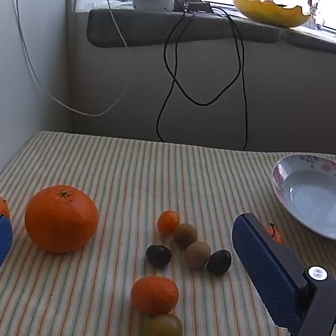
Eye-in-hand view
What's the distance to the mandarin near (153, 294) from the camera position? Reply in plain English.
The mandarin near (153, 294) sits about 20.0 centimetres away.

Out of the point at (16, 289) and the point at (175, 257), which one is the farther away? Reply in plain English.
the point at (175, 257)

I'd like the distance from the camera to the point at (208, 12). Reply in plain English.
The depth is 55.4 centimetres.

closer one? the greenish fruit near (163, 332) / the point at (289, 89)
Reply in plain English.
It's the greenish fruit near (163, 332).

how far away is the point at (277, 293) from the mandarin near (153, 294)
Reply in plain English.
The distance is about 14.4 centimetres.

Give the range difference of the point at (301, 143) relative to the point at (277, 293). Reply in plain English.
60.0 centimetres behind.

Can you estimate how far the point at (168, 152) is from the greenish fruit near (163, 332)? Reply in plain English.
I'd say 28.5 centimetres.

